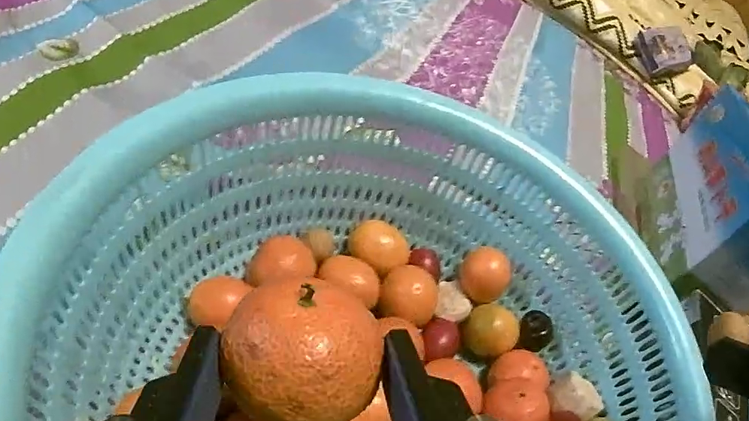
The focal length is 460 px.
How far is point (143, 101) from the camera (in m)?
0.340
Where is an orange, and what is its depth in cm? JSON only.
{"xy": [302, 355], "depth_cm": 10.1}
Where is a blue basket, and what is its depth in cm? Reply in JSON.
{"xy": [24, 265], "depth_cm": 14.5}
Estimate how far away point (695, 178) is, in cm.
29.4
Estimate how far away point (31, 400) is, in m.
0.131
